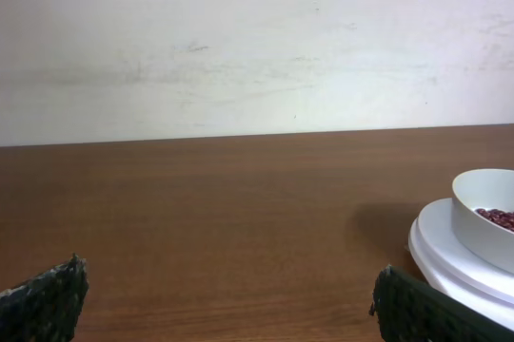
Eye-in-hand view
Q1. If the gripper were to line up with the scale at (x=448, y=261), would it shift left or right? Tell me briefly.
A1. Right, I think.

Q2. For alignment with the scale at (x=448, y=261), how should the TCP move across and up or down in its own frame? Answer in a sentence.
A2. It's 0.191 metres right and 0.121 metres down.

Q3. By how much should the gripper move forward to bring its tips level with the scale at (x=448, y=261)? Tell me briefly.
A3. The scale at (x=448, y=261): 0.140 metres.

